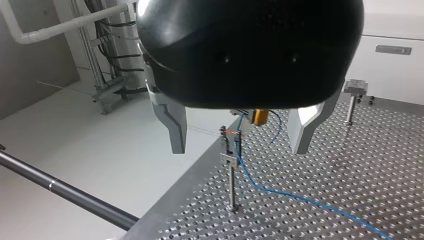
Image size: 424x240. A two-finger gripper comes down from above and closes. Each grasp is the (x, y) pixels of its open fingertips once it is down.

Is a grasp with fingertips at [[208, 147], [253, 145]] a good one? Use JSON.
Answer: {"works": true}

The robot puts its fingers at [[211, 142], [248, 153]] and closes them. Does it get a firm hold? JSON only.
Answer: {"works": true}

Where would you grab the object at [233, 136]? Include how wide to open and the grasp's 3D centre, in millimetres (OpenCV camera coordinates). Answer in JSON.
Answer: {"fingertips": [[216, 142], [245, 149]], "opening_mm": 48, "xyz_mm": [24, 29, 457]}

